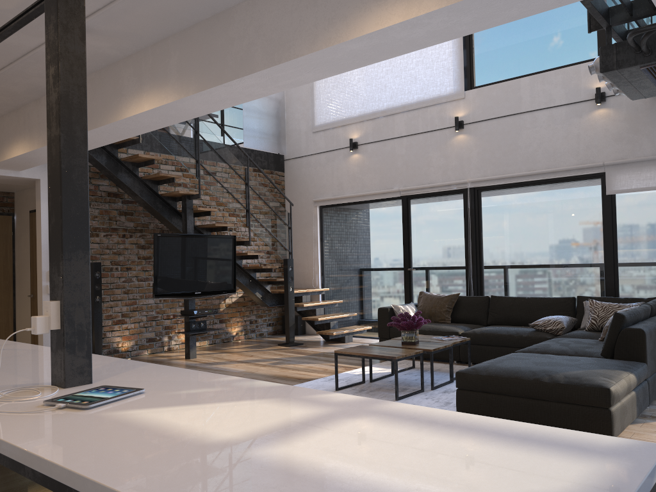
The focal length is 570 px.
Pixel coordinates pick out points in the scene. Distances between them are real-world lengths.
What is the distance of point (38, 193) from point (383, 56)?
494cm

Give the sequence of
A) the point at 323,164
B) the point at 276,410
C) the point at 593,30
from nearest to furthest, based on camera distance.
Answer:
the point at 276,410, the point at 593,30, the point at 323,164

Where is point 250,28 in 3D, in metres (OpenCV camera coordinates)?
(-0.45, -1.32, 3.31)

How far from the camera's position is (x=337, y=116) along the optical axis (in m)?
8.70

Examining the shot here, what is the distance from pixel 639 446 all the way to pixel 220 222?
24.9ft

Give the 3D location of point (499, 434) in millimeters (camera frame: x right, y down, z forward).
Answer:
(385, 405, 1277)

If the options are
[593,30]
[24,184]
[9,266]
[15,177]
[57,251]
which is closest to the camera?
[57,251]

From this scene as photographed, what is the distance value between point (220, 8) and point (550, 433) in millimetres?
3088

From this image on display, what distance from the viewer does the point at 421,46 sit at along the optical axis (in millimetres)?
2951

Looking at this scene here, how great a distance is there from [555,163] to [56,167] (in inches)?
234

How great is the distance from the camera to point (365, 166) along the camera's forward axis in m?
8.37

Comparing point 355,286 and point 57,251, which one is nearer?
point 57,251

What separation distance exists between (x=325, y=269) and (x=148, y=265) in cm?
277

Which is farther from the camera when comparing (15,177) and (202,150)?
(202,150)

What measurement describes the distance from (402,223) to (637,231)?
297cm

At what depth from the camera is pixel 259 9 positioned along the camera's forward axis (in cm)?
326

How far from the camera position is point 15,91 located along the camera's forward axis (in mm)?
4884

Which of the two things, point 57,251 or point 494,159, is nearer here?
point 57,251

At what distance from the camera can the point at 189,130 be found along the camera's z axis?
6.83 m

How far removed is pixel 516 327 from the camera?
6046 millimetres

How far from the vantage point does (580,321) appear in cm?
594

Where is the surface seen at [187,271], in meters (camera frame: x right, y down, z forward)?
(-1.67, 0.20, 6.75)

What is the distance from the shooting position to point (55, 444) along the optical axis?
1.29m
